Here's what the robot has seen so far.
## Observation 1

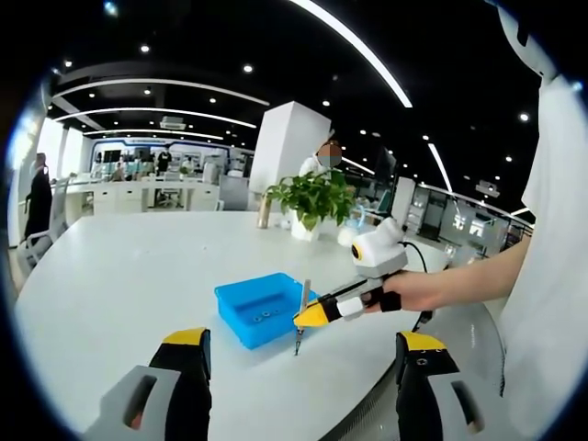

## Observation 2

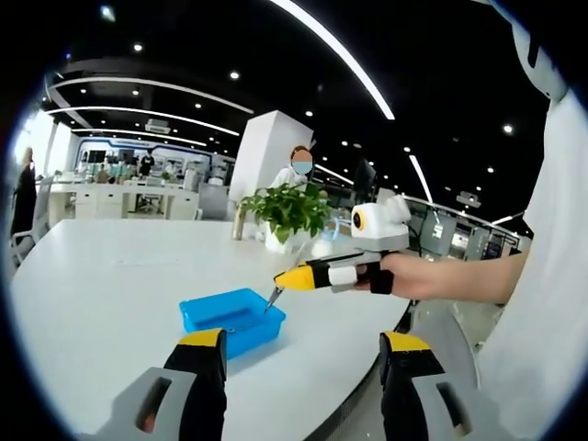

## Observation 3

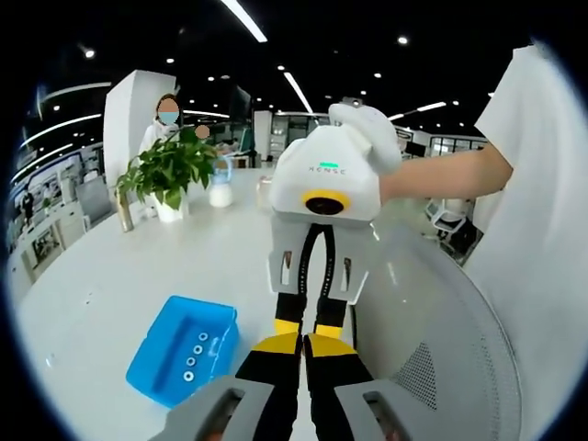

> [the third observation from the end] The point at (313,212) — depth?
Close to 0.801 metres.
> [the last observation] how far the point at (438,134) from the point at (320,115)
The distance is about 3.692 metres.
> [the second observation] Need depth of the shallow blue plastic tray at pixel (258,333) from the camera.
0.299 metres or so.
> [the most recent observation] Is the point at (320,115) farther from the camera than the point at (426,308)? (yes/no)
yes
